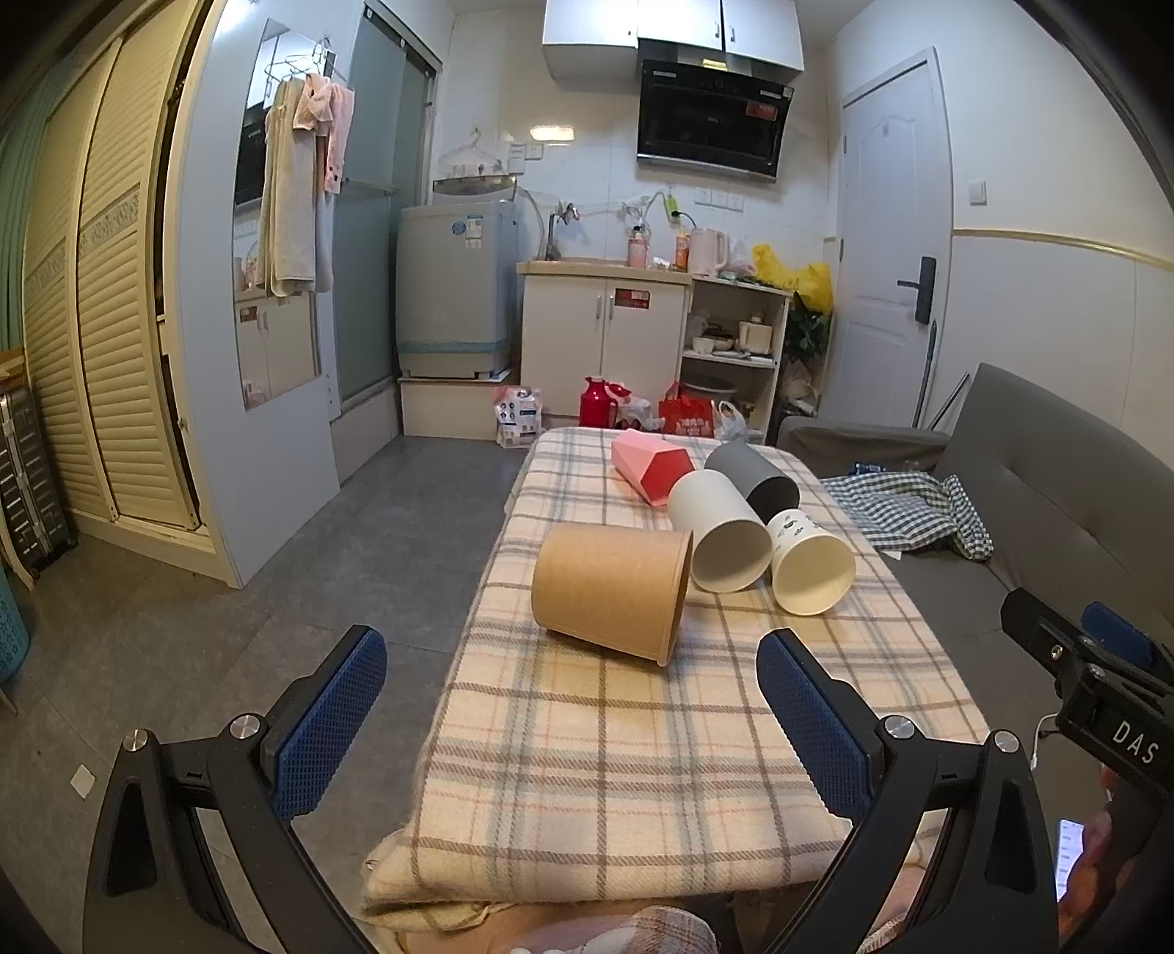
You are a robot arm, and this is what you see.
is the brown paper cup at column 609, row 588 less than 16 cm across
Yes
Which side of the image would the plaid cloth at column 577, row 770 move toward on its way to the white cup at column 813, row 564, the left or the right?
right
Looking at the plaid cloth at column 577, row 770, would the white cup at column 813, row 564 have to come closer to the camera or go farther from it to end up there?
closer
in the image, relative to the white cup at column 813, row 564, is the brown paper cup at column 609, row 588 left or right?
left
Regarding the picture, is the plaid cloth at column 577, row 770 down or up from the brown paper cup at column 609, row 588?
down
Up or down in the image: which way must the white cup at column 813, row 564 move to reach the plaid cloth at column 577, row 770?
down
